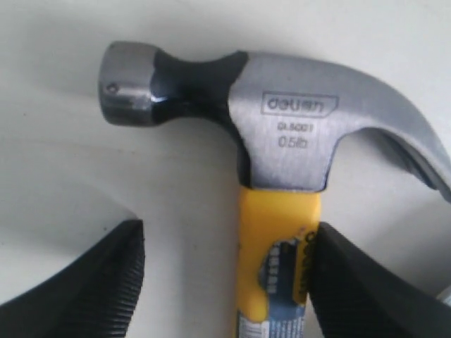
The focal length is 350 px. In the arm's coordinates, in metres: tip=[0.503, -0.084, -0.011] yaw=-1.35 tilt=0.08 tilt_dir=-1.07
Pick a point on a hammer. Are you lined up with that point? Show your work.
Hammer: at (287, 108)
Where the gripper would land: (229, 245)
Offset right in the picture ~ 0.013 m
Offset up in the picture ~ 0.050 m
Picture right, in the arm's axes = (cos(yaw), sin(yaw)) = (cos(-1.35), sin(-1.35)) = (0.219, -0.976)
Picture up, in the arm's axes = (-sin(yaw), cos(yaw)) = (0.976, 0.219)
Move = offset right * picture right + offset up * picture up = 0.013 * (0.219, -0.976) + 0.050 * (0.976, 0.219) = (0.052, -0.002) m
Target = tip + move = (0.503, -0.084) + (0.052, -0.002) = (0.555, -0.086) m
Distance to move = sqrt(0.052**2 + (-0.002)**2) = 0.052 m
Lined up (within 0.02 m)? 0.052 >= 0.02, so no
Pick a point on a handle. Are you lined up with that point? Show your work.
Handle: at (279, 220)
Where the gripper would land: (229, 245)
Offset right in the picture ~ 0.014 m
Offset up in the picture ~ 0.016 m
Picture right, in the arm's axes = (cos(yaw), sin(yaw)) = (cos(-1.35), sin(-1.35)) = (0.219, -0.976)
Picture up, in the arm's axes = (-sin(yaw), cos(yaw)) = (0.976, 0.219)
Move = offset right * picture right + offset up * picture up = 0.014 * (0.219, -0.976) + 0.016 * (0.976, 0.219) = (0.019, -0.010) m
Target = tip + move = (0.503, -0.084) + (0.019, -0.010) = (0.522, -0.094) m
Distance to move = sqrt(0.019**2 + (-0.010)**2) = 0.021 m
Lined up (within 0.02 m)? 0.021 >= 0.02, so no
